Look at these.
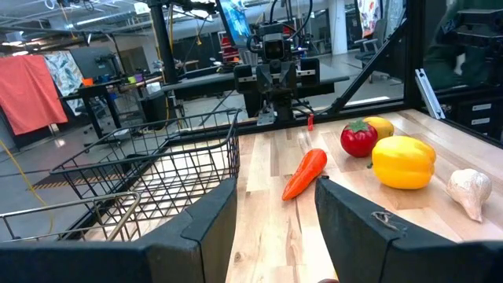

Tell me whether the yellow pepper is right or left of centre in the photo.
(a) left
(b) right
b
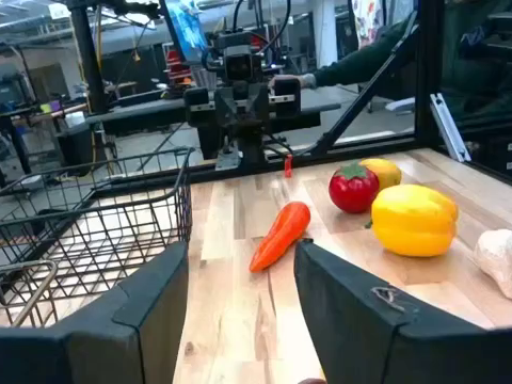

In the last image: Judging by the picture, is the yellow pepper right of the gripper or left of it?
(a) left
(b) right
b
